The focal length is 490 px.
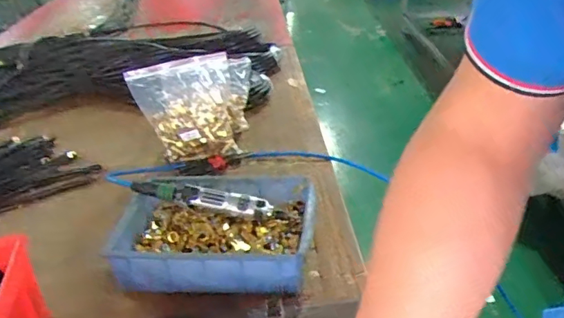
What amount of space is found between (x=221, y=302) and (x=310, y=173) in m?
0.42

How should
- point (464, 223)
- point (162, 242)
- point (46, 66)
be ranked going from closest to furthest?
point (464, 223) < point (162, 242) < point (46, 66)

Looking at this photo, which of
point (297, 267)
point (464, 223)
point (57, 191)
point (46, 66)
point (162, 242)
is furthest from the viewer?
point (46, 66)

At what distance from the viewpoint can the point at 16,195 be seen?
99.4 centimetres

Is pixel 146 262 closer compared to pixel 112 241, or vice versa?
pixel 146 262

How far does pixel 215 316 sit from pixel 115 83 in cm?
96.5

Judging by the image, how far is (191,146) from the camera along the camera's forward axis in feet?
3.30

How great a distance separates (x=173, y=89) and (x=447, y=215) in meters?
0.73

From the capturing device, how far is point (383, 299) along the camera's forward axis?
0.33 m

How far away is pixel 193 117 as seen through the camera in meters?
1.00

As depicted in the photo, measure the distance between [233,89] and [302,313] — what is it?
1.724ft

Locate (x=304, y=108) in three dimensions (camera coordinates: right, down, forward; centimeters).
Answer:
(6.5, -14.7, 140.5)

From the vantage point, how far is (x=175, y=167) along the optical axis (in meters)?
1.02

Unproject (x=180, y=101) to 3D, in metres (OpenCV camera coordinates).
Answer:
(-0.203, -0.114, 0.977)

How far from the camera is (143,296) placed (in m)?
0.74

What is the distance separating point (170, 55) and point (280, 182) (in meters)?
0.79

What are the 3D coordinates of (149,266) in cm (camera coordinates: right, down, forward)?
(-18.8, 15.3, 69.1)

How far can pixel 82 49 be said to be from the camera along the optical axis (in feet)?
4.58

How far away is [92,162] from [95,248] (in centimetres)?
27.8

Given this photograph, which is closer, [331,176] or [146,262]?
[146,262]

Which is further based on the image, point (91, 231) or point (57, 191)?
point (57, 191)

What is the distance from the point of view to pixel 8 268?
60.5cm

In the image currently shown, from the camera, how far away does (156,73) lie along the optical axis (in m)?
0.94
